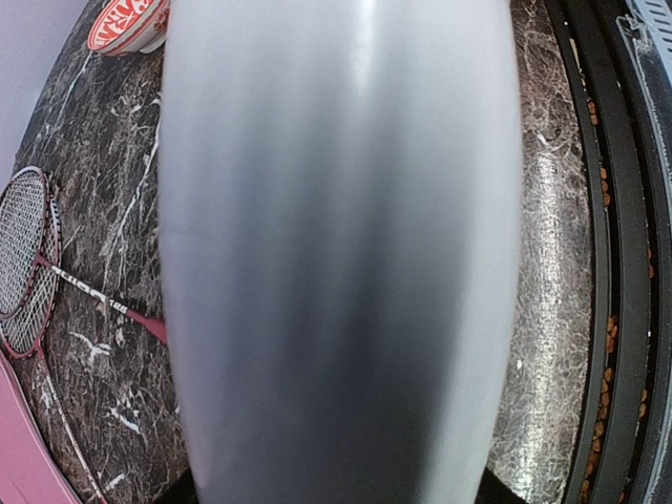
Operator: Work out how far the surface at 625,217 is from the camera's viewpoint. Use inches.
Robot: 6.3 in
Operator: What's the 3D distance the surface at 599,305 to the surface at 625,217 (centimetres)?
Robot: 5.5 cm
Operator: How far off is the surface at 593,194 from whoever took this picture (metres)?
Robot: 0.169 m
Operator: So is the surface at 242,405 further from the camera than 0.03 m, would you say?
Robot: Yes
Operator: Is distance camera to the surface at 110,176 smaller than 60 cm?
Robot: Yes
